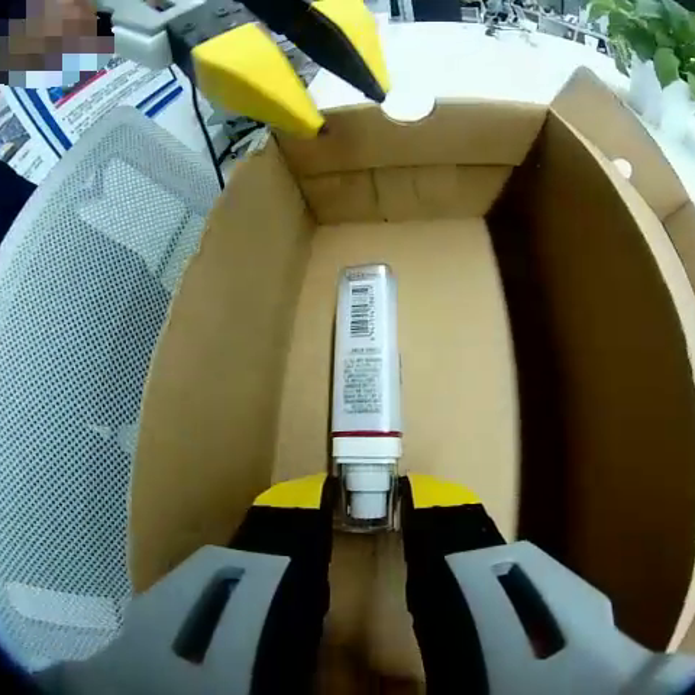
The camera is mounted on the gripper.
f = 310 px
4 cm of clearance, enough for the white tube at (365, 380)?
Answer:
Yes
In this picture, how far from the camera is the open shoe box at (226, 333)? Measure in cm. Number only.
Answer:
11.7
